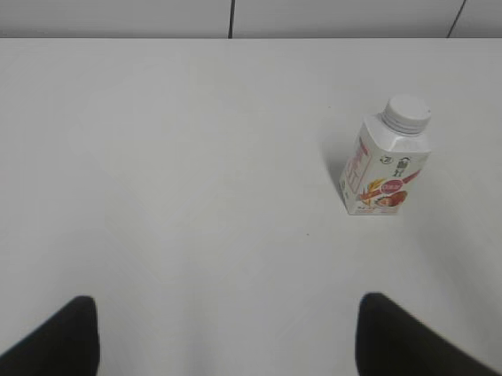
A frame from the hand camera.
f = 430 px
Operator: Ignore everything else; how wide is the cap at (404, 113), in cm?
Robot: Around 3.3 cm across.
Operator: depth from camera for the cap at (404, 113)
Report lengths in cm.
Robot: The cap at (404, 113) sits about 34.0 cm away.
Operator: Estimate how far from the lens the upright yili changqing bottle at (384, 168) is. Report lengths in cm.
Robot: The camera is 36.3 cm from the upright yili changqing bottle at (384, 168).
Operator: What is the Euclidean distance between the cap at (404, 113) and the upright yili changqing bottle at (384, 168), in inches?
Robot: Around 1.9 in, point to point.
